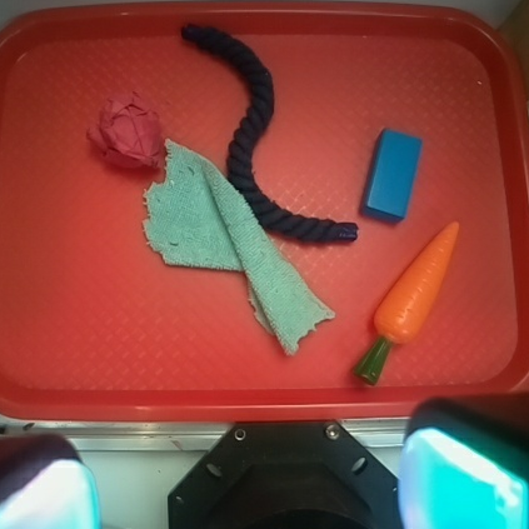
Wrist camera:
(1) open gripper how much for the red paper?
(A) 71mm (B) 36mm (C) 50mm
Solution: C
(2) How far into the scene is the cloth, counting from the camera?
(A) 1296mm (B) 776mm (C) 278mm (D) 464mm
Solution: C
